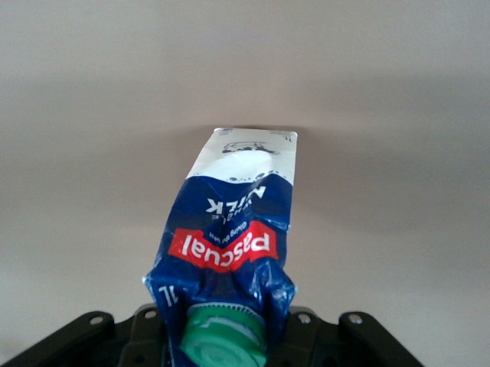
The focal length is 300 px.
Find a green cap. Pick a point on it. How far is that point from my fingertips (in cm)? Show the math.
Where the fingertips would meet: at (227, 292), depth ≈ 16.4 cm
Green cap: at (223, 336), depth ≈ 9.9 cm
Forward = object depth − fingertip depth = 9.9 − 16.4 = -6.5 cm
Right of the fingertips ≈ 0.3 cm
Down from the fingertips ≈ -0.8 cm
Total distance = √(forward² + right² + down²) = √((-6.5)² + 0.3² + (-0.8)²) = 6.6 cm
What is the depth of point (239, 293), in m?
0.11
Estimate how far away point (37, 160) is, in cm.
34.5
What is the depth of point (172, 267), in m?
0.11
